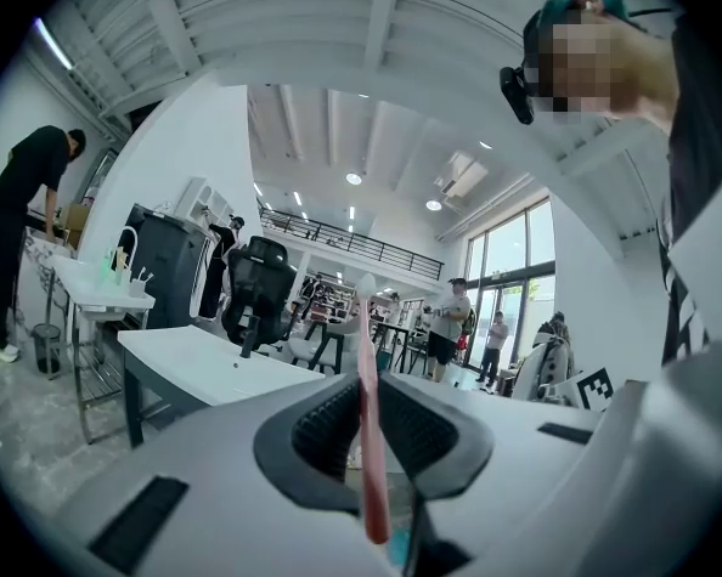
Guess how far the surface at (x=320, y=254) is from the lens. About 636.3 cm from the camera.
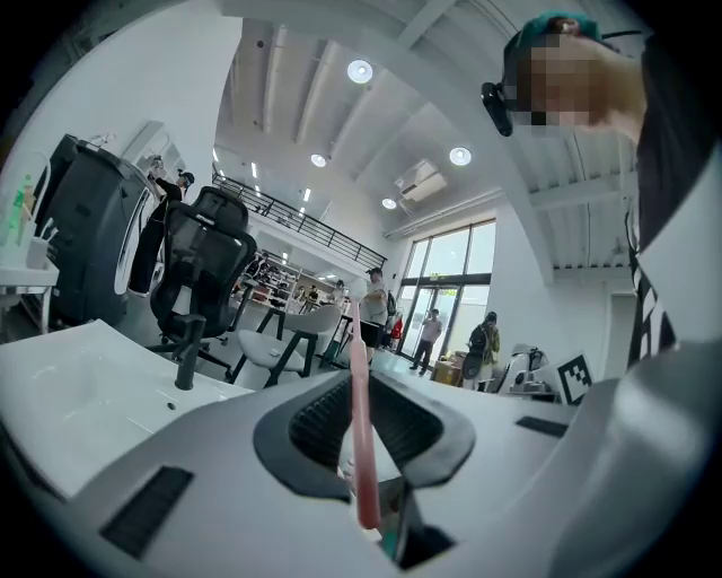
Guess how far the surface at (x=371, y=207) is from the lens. About 664.5 cm from the camera.
